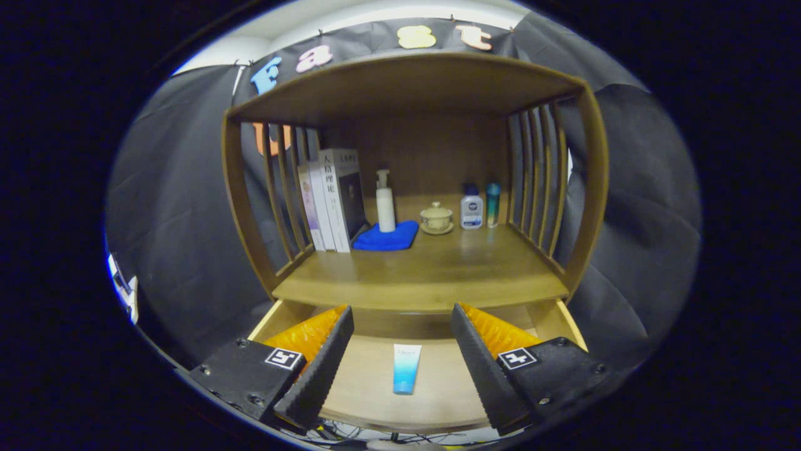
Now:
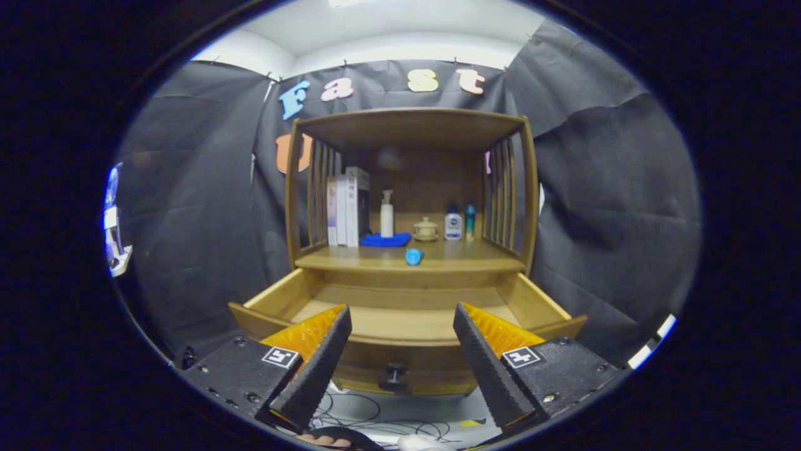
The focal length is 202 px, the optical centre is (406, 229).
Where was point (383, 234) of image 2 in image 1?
[382, 228]
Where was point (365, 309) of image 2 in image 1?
[366, 340]
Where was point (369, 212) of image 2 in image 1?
[363, 199]
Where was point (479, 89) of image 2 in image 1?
[487, 45]
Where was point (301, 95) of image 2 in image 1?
[274, 72]
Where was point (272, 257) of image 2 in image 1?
[271, 249]
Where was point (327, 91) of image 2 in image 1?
[302, 61]
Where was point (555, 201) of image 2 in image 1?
[585, 176]
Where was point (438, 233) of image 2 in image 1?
[453, 222]
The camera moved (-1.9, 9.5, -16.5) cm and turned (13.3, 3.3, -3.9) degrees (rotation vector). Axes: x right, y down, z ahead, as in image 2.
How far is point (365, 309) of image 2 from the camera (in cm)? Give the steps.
Same point in image 1: (366, 340)
Lens distortion: too large to triangulate
Depth ~ 40.6 cm
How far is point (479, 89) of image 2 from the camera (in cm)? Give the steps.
Same point in image 1: (487, 45)
Lens distortion: too large to triangulate
Depth ~ 89.4 cm
